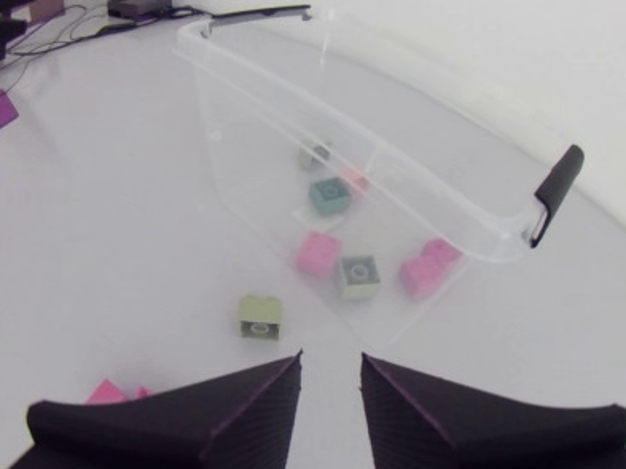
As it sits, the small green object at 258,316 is 3 cm tall.
